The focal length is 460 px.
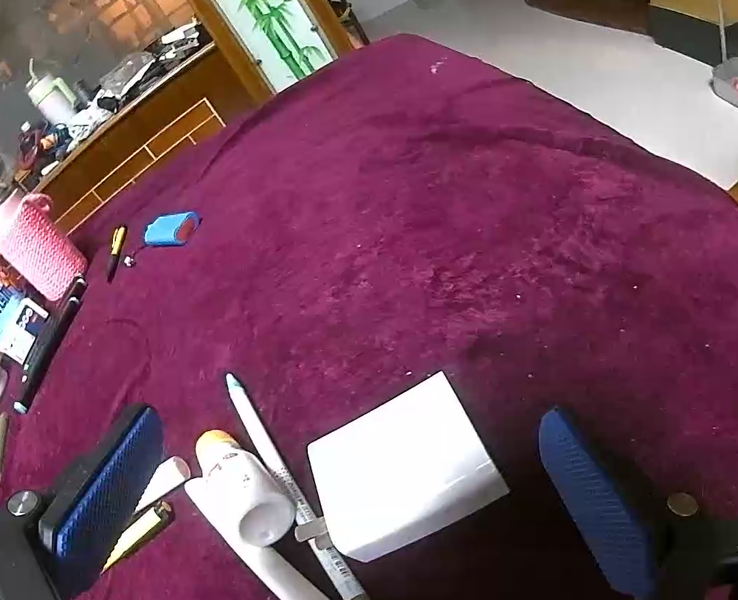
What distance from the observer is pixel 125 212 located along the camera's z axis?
0.562 m

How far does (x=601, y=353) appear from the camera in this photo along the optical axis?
155 mm

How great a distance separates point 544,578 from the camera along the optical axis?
0.378 feet

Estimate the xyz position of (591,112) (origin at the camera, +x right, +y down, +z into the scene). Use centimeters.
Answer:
(83.6, -68.1, 143.7)

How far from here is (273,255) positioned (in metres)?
0.310

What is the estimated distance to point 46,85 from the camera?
100.8cm

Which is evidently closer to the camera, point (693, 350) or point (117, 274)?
point (693, 350)

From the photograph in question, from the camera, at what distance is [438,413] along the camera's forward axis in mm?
144

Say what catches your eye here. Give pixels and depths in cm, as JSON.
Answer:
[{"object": "yellow marker", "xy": [142, 531], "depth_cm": 18.8}, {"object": "purple tablecloth", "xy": [505, 245], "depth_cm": 21.6}, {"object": "thin white pen", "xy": [285, 472], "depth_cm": 18.1}, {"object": "white block", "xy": [402, 472], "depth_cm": 13.6}, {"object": "orange cap", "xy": [216, 441], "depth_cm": 19.0}]

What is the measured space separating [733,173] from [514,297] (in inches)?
52.18

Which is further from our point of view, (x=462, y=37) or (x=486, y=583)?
(x=462, y=37)

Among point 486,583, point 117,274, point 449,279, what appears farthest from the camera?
point 117,274

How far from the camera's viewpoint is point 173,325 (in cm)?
31.2

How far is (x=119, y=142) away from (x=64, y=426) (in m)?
0.986

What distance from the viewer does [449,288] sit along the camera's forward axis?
0.709 feet

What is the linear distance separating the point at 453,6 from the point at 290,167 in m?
3.554

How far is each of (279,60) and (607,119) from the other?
3.747 ft

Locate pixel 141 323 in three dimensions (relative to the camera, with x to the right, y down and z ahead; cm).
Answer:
(-18.5, 2.1, 33.7)
